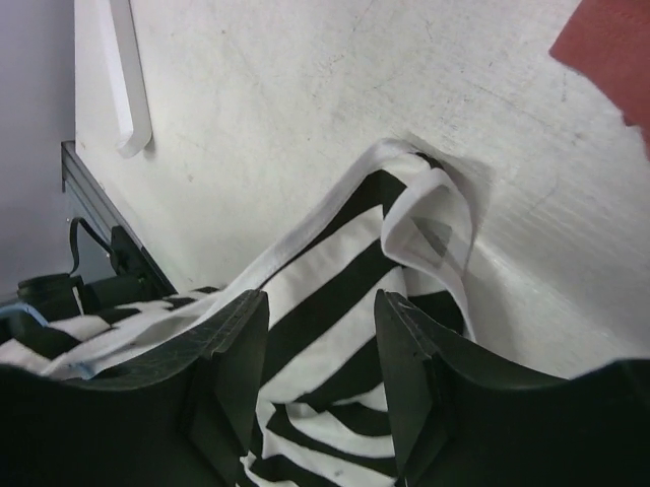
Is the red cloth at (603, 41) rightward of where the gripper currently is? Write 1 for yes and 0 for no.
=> 1
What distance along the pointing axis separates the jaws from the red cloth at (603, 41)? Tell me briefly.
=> Approx. 0.051 m.
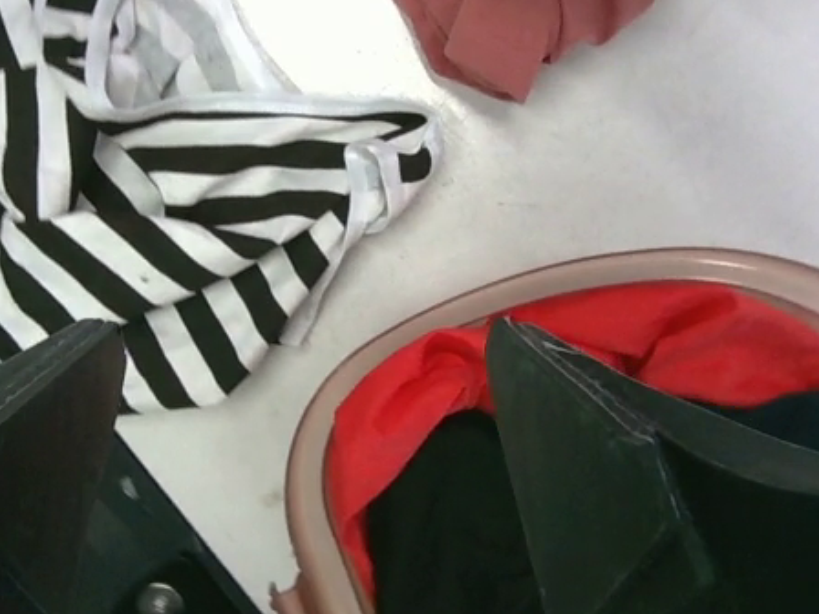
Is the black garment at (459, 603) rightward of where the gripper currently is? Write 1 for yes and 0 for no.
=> 1
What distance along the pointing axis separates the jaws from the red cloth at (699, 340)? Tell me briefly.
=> Approx. 0.105 m.
